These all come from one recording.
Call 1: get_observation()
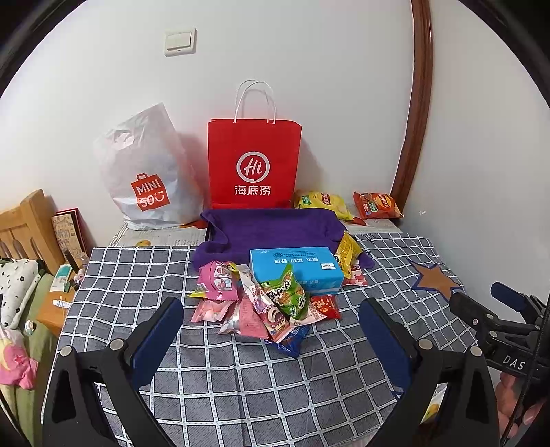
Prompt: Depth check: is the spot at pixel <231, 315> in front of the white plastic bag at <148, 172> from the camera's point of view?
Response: yes

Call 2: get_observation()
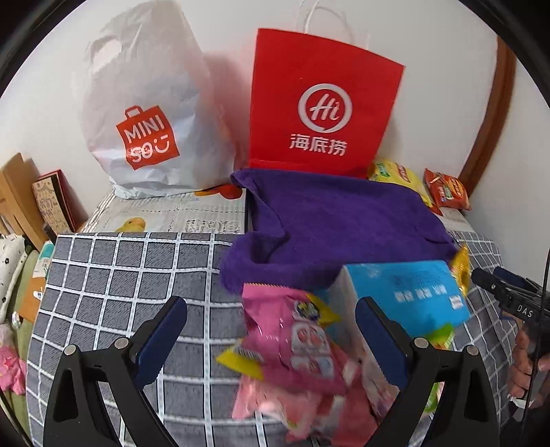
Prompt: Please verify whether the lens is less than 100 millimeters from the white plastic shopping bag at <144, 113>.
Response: no

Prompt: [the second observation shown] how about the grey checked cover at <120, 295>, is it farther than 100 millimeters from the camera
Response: yes

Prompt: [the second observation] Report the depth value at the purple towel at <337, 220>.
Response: I'd estimate 314 millimeters.

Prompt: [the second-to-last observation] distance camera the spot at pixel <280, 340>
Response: I'd say 256 millimeters.

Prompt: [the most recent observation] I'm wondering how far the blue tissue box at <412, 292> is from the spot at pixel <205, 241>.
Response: They're about 234 millimeters apart.

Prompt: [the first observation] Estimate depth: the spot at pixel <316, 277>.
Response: 337 millimeters.

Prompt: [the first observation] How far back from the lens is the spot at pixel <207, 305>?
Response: It's 301 millimeters away.

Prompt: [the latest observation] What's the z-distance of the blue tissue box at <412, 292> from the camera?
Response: Around 160 millimeters.

